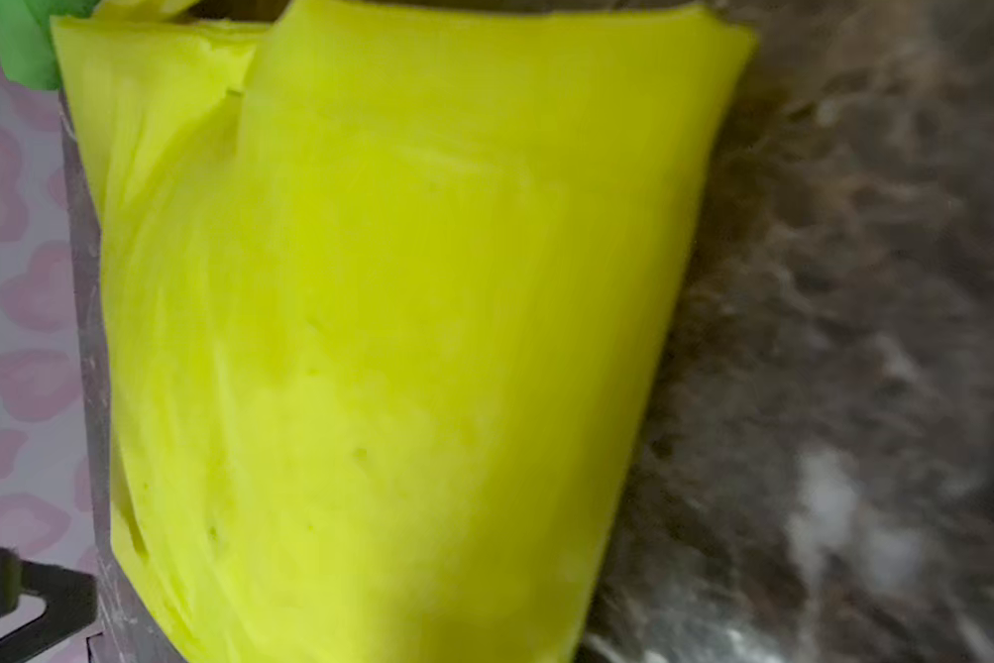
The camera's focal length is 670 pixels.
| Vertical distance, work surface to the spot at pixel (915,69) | 0.0 cm |
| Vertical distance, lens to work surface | 8.3 cm |
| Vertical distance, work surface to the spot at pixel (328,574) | 3.5 cm |
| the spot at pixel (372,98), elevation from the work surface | 3.2 cm |
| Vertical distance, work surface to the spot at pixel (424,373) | 2.9 cm |
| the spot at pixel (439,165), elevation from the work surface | 2.9 cm |
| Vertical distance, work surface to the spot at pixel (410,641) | 3.0 cm |
